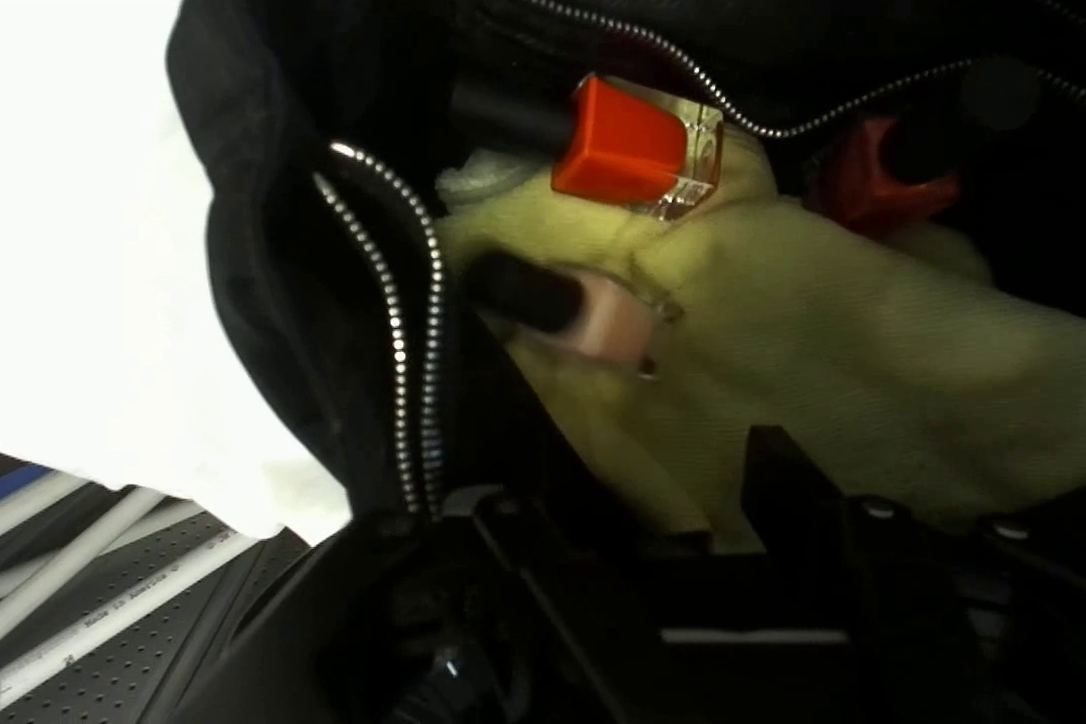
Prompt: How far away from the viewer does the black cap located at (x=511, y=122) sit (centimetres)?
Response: 20.7

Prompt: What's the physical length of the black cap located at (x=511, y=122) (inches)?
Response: 1.4

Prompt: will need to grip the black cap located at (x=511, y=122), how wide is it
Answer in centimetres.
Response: 1.6

